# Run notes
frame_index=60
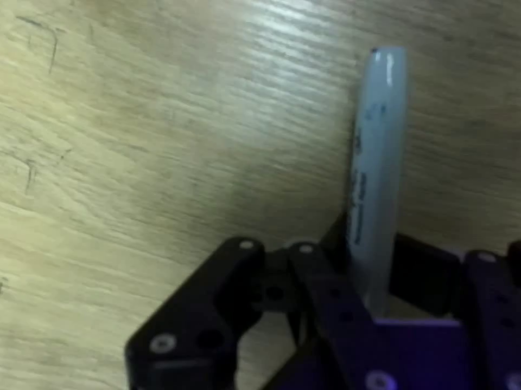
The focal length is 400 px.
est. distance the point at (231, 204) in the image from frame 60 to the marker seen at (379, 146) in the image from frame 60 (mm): 74
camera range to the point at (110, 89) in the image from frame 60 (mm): 175
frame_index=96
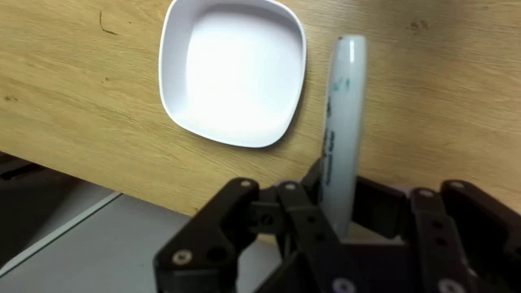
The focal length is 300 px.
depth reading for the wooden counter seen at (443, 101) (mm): 360
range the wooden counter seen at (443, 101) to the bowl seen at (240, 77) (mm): 256
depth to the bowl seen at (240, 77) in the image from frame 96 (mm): 408
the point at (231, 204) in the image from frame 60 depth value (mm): 177
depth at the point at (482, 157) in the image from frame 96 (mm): 368
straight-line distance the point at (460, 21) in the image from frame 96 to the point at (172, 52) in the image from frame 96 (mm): 339
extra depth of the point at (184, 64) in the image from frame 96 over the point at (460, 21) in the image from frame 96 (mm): 82
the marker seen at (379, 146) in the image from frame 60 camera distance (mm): 128
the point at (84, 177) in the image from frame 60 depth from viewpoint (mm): 183
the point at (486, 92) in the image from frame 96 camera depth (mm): 346
